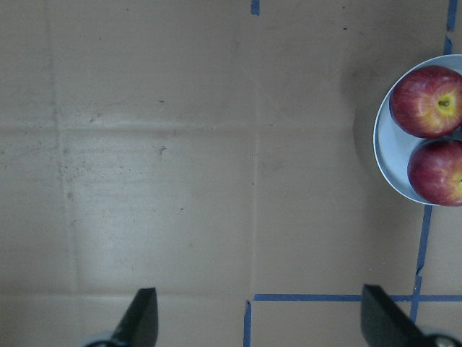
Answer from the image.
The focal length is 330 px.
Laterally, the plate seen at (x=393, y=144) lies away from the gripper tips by 18.7 centimetres to the right.
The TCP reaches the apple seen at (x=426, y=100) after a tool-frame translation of 18.8 centimetres to the right, 11.6 centimetres up and 19.5 centimetres forward.
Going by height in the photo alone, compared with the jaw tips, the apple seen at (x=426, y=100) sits higher.
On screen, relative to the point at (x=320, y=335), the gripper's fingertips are higher.
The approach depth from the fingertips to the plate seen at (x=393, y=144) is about 26.0 centimetres.
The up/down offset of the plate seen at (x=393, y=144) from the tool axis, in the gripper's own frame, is 7.0 centimetres up.
